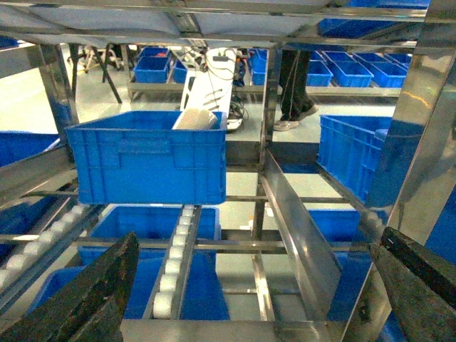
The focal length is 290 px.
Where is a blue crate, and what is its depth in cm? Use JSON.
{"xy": [132, 159], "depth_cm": 58.3}
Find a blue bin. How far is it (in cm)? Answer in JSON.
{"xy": [151, 222], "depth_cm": 112.9}
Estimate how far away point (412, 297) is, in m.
0.09
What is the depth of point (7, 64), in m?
0.71
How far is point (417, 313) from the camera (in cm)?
8.3
